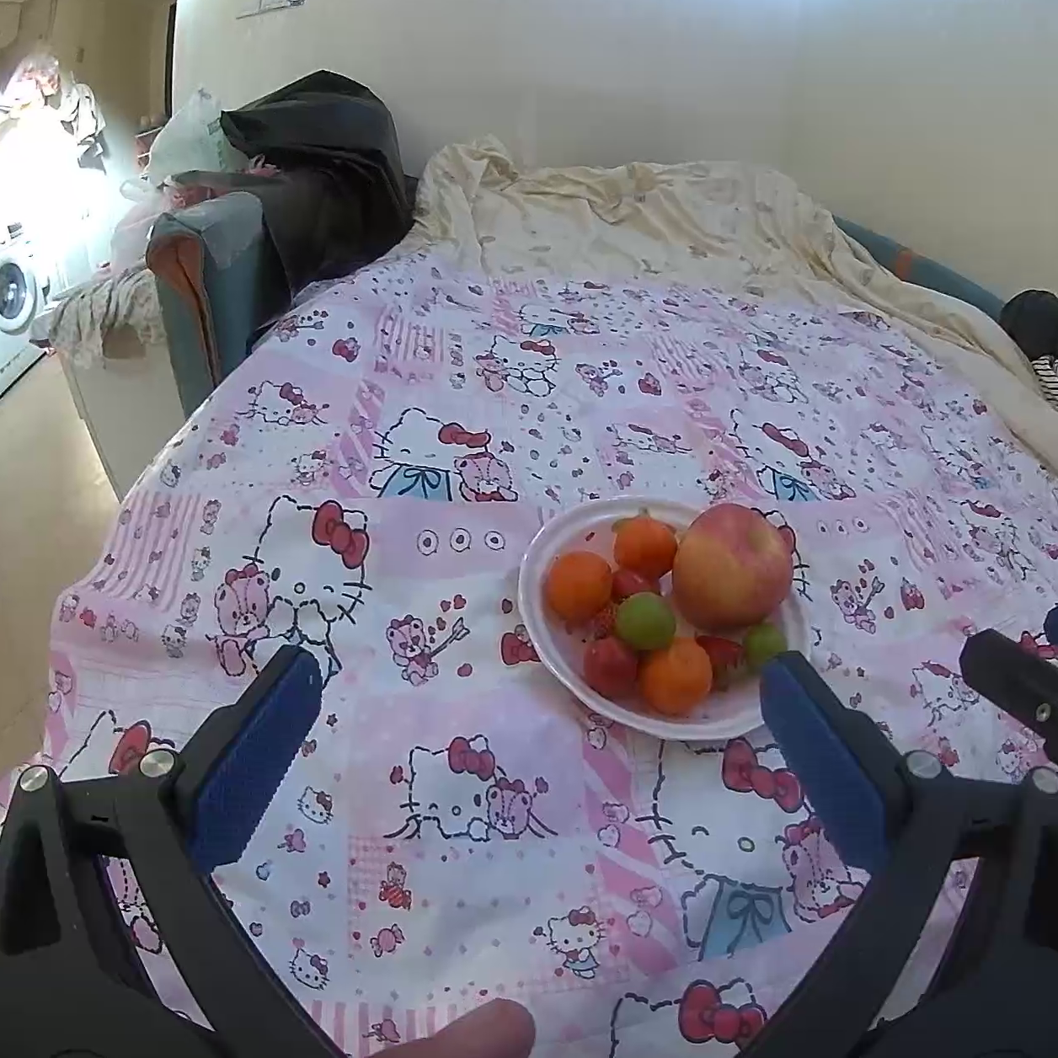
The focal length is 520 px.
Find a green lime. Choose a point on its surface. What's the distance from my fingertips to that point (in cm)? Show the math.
Where the fingertips would meet: at (537, 639), depth: about 13.1 cm
Green lime: at (645, 622), depth: about 27.3 cm
Ahead = object depth - fingertip depth = 27.3 - 13.1 = 14.2 cm
Right of the fingertips: about 5.8 cm
Down from the fingertips: about 3.0 cm
Straight-line distance = sqrt(ahead^2 + right^2 + down^2) = sqrt(14.2^2 + 5.8^2 + 3.0^2) = 15.6 cm
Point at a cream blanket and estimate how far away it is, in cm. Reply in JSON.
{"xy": [729, 227], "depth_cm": 125.3}
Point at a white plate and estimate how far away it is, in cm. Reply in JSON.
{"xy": [729, 713], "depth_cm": 27.4}
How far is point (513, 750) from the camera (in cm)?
23.7
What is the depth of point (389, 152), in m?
0.98
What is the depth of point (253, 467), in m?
0.34
